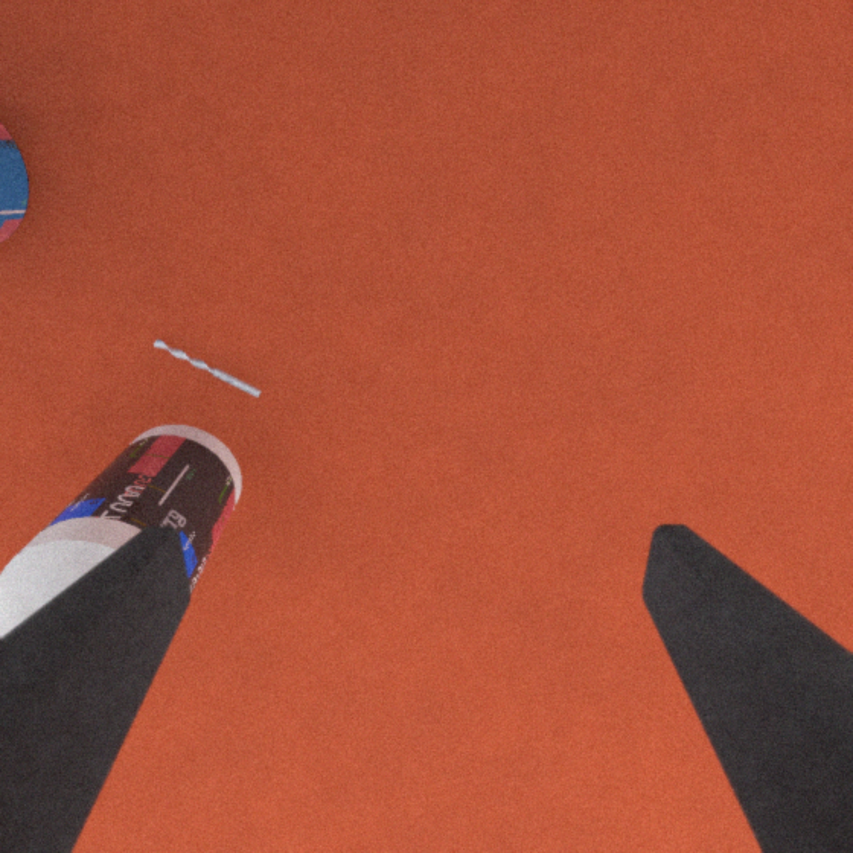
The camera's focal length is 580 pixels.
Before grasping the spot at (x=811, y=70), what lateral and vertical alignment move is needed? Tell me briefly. Roughly 193 millimeters to the right and 109 millimeters up.
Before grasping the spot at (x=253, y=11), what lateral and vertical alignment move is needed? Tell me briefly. Roughly 73 millimeters to the left and 130 millimeters up.
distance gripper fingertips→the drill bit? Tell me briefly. Something like 253 millimeters.
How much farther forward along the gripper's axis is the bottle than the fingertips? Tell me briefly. Something like 137 millimeters.
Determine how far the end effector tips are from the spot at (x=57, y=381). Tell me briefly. Estimated at 303 millimeters.
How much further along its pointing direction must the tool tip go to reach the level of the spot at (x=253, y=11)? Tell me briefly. 232 millimeters in the pointing direction.
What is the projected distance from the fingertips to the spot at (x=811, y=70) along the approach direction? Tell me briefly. Still 242 millimeters.
